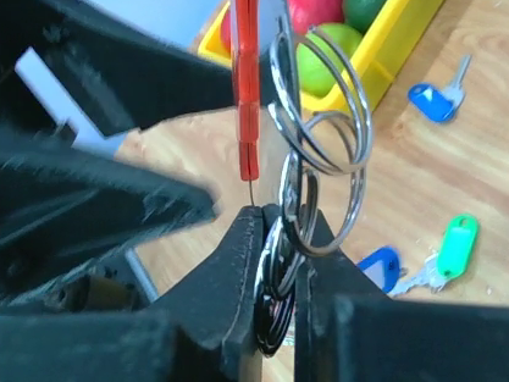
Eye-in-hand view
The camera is 13.7 inches above the table.
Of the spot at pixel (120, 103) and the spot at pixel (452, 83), the spot at pixel (452, 83) is lower.
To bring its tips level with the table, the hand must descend 9.7 inches.
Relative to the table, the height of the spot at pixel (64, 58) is 11.0 inches.
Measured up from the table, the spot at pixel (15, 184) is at 11.6 inches.
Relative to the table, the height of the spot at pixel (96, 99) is 10.2 inches.
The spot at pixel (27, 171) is 11.6 inches above the table.
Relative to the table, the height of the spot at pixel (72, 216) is 10.8 inches.
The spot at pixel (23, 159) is 11.7 inches above the table.
